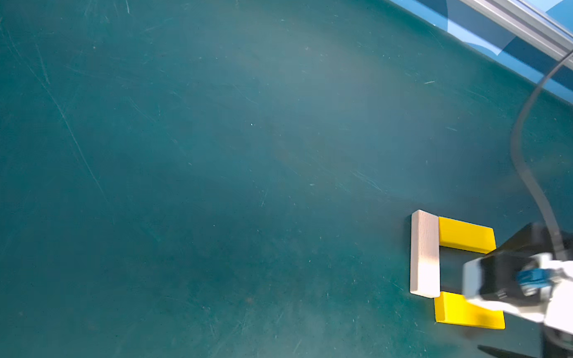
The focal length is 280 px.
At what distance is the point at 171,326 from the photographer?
206mm

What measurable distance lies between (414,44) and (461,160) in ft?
0.57

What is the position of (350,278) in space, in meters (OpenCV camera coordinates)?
(0.062, 0.089, 0.252)

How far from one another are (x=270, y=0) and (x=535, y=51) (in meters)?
0.45

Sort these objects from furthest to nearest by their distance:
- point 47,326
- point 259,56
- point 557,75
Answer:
point 557,75, point 259,56, point 47,326

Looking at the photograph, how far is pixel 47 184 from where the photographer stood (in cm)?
22.3

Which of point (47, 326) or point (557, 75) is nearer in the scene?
point (47, 326)

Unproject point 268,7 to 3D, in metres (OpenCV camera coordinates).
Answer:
(-0.017, -0.182, 0.344)

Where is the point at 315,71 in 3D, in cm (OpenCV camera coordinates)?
(3.5, -11.4, 33.0)

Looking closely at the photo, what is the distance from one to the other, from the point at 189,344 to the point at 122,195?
118 mm

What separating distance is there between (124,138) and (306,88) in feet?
0.59

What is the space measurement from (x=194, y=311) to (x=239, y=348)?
0.04 meters

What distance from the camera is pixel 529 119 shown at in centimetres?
43.0

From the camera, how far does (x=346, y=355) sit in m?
0.23

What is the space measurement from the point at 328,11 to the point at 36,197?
1.138ft

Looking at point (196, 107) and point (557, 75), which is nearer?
point (196, 107)

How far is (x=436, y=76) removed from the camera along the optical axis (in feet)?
1.29

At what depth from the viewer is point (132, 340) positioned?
19.8 cm

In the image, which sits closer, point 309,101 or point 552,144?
point 309,101

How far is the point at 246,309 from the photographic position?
0.727 ft

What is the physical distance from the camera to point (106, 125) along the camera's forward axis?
0.25 metres

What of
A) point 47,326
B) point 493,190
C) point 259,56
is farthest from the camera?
point 493,190

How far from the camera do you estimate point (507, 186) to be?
0.36 m
